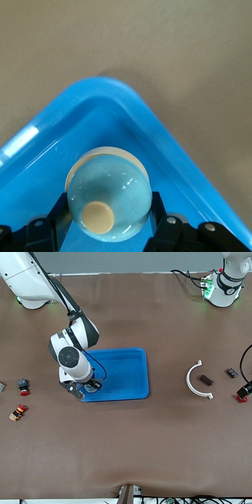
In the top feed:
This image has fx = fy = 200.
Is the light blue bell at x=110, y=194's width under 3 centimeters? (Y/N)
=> N
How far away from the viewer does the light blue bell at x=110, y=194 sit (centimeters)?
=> roughly 12.2 centimeters
